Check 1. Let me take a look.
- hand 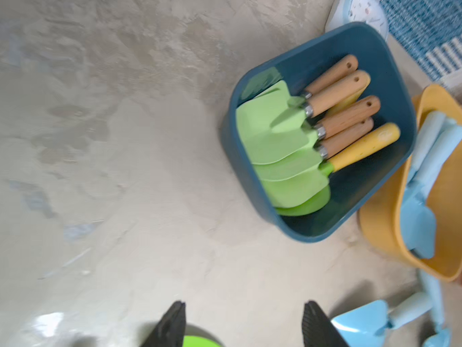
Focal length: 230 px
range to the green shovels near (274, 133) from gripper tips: 199 mm
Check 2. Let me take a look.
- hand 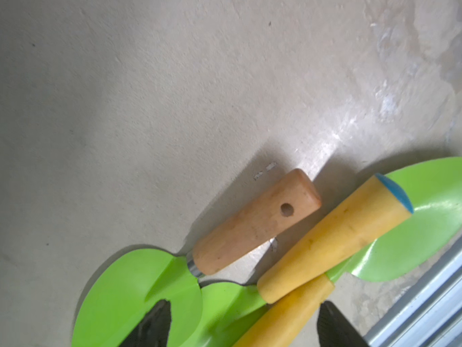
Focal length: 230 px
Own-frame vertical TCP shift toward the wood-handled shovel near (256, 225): up
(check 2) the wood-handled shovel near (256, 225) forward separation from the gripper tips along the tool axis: 39 mm
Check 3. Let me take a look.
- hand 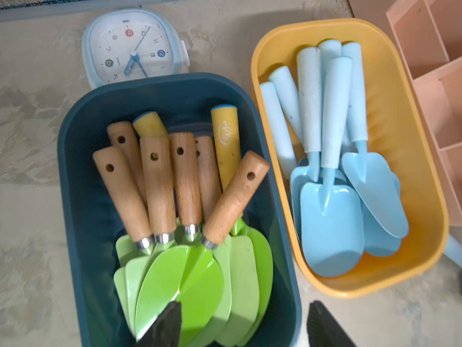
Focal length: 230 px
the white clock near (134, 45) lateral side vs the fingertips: left
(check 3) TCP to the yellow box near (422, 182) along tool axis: 150 mm
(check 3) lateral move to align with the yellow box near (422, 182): 182 mm to the right
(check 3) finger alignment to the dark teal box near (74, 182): 135 mm to the left, 9 mm up
